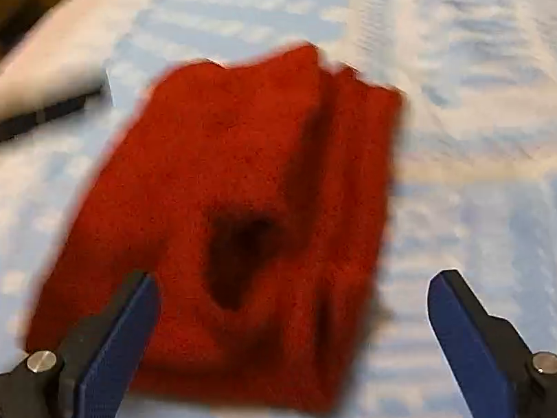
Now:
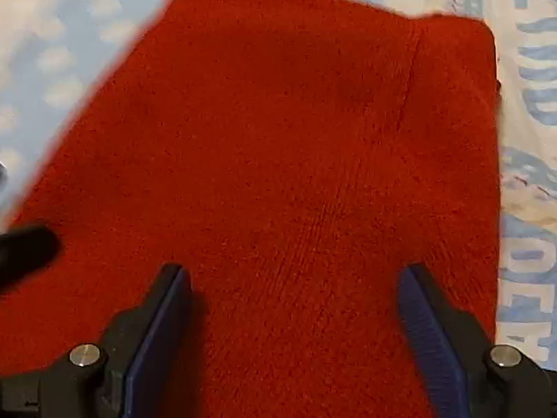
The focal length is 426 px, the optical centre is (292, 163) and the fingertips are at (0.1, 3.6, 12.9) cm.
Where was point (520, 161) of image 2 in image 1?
[426, 141]
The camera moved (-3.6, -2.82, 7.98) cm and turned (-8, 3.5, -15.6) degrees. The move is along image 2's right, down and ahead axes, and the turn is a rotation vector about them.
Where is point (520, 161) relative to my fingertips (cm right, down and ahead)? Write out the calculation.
Match in image 1: (426, 141)
Lens distortion: too large to triangulate
Depth ≈ 19.1 cm
Right of the camera ≈ 11.4 cm
Down from the camera ≈ -0.1 cm
From the fingertips = (right, down, depth) − fingertips = (11.4, -0.1, 19.1) − (0.1, 3.6, 12.9) = (11.3, -3.7, 6.2) cm
Between the fingers? no
